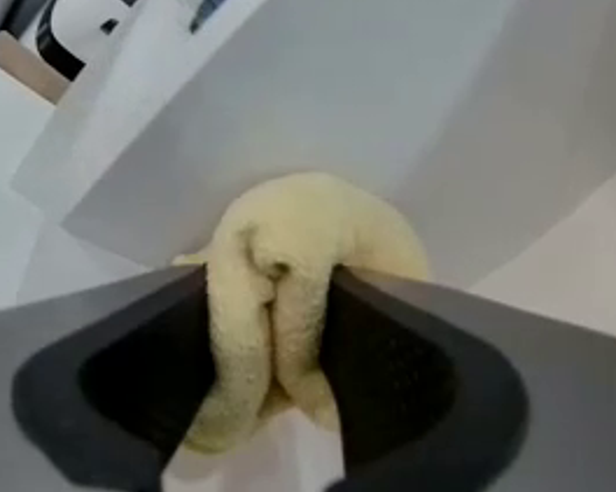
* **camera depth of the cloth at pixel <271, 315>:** 4 inches
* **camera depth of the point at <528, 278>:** 9 inches
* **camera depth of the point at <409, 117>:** 4 inches
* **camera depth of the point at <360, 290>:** 4 inches
